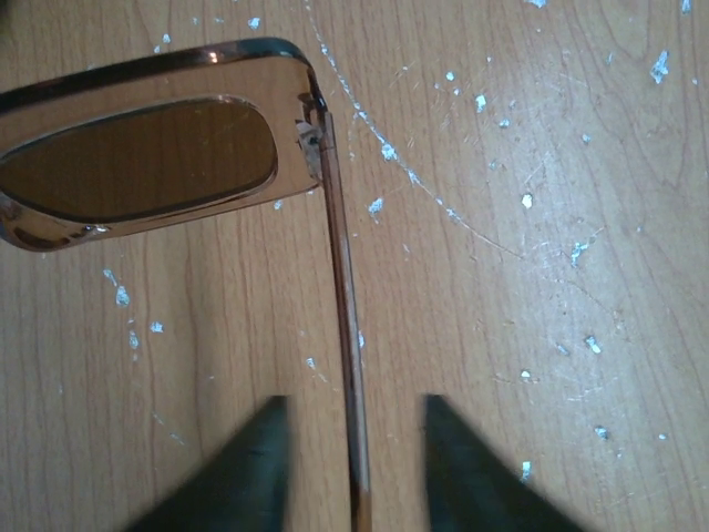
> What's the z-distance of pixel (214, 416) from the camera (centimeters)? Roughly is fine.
I'd estimate 15 cm.
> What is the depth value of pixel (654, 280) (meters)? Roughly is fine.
Close to 0.16 m.
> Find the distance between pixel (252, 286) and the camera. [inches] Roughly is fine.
Looks like 6 in.
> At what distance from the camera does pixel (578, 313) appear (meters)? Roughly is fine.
I'd say 0.15 m.
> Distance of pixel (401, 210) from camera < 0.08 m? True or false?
false
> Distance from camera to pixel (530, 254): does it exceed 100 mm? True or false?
true
